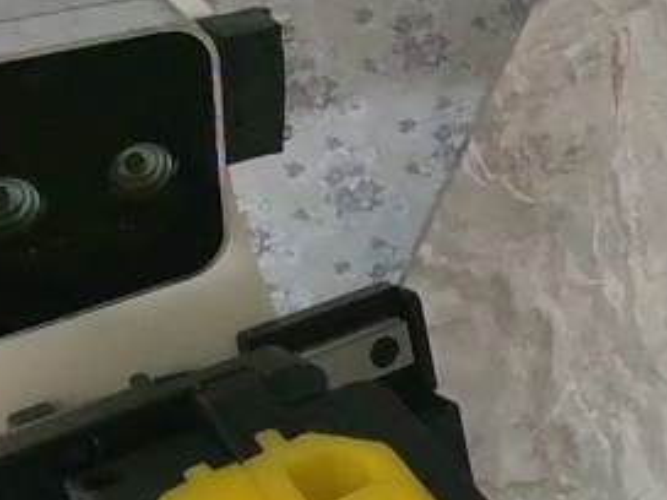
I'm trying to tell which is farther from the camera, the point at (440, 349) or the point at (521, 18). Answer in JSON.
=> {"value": "point at (521, 18)"}
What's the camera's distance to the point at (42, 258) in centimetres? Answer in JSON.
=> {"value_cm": 14.0}
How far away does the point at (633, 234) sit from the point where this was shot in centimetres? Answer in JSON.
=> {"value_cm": 46.1}
